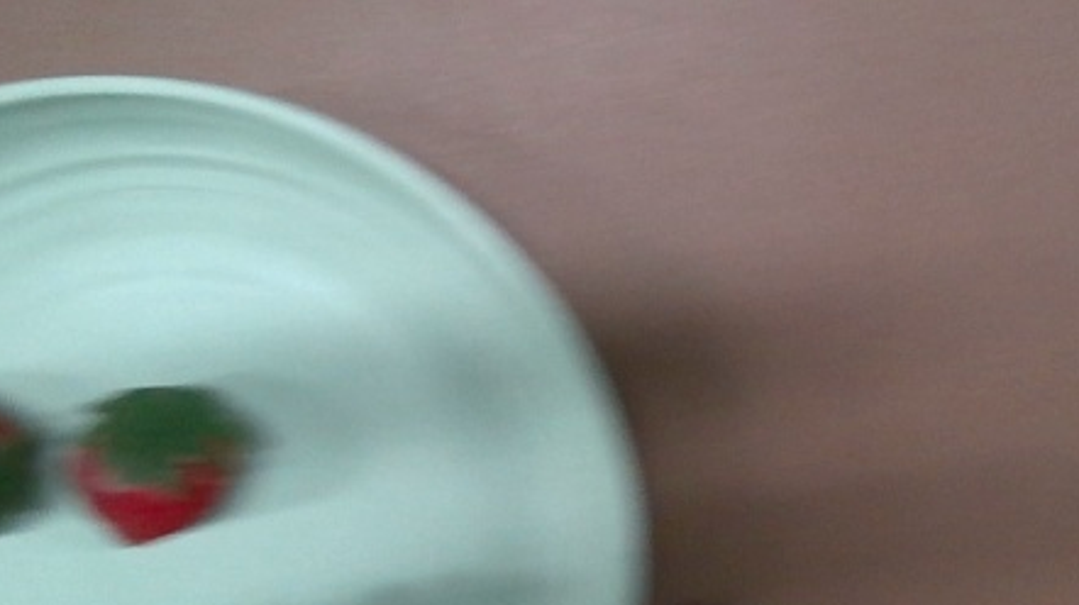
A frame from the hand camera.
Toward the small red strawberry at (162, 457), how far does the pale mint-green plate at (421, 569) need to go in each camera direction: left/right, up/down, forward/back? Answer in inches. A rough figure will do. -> 2 inches left, 1 inch up and 1 inch back
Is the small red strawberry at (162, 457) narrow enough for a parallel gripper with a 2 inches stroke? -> yes
